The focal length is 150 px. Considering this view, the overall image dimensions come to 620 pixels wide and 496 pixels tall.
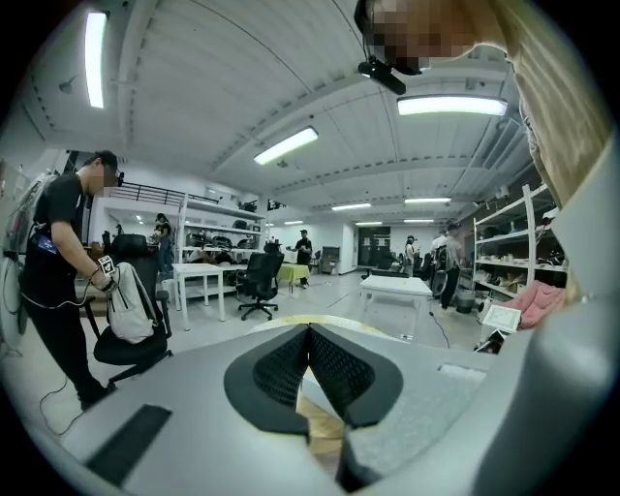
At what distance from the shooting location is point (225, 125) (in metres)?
1.710

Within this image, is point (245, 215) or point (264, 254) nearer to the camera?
point (264, 254)

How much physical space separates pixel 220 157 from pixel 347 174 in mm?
2798

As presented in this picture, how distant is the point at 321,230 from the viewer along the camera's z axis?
5923 mm

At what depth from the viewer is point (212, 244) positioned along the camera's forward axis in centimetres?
257.4

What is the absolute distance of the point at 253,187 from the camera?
389.3cm

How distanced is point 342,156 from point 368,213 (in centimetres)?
365.5

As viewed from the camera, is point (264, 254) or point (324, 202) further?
point (324, 202)

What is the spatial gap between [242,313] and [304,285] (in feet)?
7.693

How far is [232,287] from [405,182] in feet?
16.073

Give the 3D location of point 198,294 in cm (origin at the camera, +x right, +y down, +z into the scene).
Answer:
(-196.9, 82.2, 218.9)

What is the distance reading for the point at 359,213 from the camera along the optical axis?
5.728 meters

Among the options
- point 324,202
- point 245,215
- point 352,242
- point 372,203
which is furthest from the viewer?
point 352,242

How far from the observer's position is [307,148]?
2.402 m

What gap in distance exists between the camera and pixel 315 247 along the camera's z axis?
6038 mm

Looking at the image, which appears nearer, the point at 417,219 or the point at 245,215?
the point at 245,215

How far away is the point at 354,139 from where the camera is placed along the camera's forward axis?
2.059 meters

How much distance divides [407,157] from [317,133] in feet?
6.426

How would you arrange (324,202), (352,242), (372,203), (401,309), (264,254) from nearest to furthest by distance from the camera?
(401,309)
(264,254)
(372,203)
(324,202)
(352,242)

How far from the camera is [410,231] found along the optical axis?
17.780 feet

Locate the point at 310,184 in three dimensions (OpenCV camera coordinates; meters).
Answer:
(0.042, -1.678, 3.636)

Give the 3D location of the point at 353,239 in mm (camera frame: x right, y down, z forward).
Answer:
(1932, -399, 6253)

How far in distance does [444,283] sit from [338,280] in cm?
352.3
